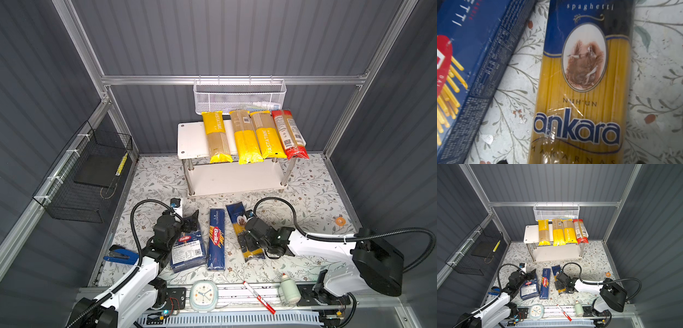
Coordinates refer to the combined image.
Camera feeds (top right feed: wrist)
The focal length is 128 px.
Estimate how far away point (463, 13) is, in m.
0.11
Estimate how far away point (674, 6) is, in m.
0.13
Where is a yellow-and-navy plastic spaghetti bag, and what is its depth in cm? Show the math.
Location: (581, 102)
Endpoints: (537, 93), (627, 102)
Apparent size = sqrt((627 - 537)^2 + (102 - 93)^2) = 90 px
Real size ≈ 7.8 cm
Depth = focal length * real size / apparent size = 128 * 7.8 / 90 = 11.1 cm
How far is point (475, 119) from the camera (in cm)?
12.8
